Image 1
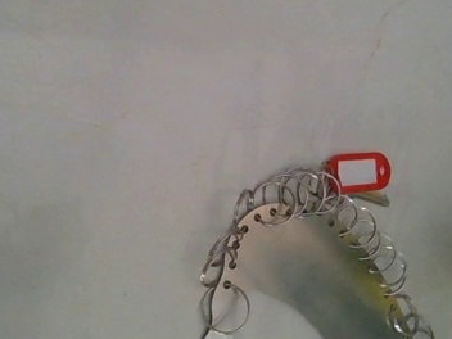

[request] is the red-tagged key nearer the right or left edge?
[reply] Right.
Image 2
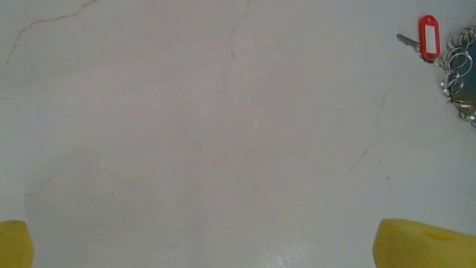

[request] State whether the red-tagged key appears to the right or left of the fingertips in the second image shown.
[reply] Right.
